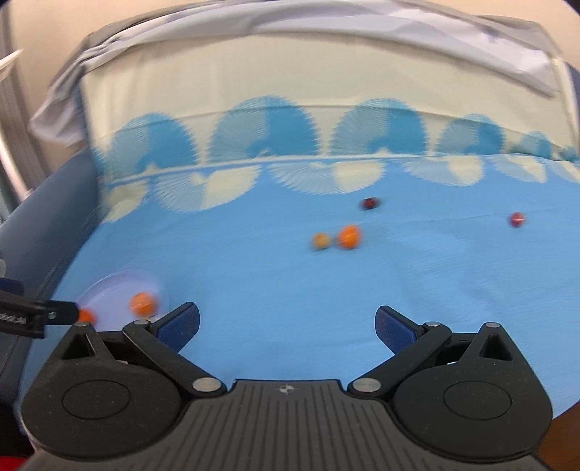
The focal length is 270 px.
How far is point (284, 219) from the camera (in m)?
0.503
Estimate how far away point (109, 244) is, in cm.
51.3
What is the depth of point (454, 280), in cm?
34.3
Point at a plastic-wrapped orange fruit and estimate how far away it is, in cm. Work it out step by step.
Pixel: (349, 237)
Edge pixels: (340, 246), (358, 228)
Apparent size = sqrt((358 - 340)^2 + (246 - 228)^2) = 25 px
Physical size: about 4.0 cm
Distance = focal length * physical size / apparent size = 270 * 4.0 / 25 = 43.2 cm
